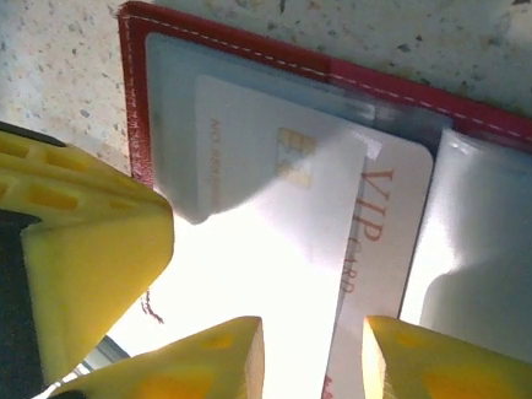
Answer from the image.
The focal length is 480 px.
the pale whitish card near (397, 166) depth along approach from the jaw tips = 0.4 inches
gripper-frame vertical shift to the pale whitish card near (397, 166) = up by 1.3 inches
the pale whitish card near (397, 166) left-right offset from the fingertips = right by 0.6 inches
